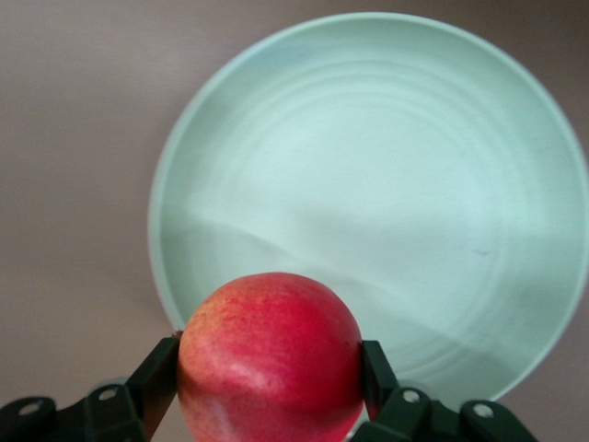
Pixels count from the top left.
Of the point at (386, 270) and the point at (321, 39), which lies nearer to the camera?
Pretty sure it's the point at (321, 39).
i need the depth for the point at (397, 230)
0.205 m.
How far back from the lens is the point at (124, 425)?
The point at (124, 425) sits about 0.090 m away.
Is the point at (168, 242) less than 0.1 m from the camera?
no
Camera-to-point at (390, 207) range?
The depth is 0.204 m.
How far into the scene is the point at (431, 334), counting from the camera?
The point at (431, 334) sits about 0.212 m away.
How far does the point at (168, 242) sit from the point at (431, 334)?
approx 0.163 m
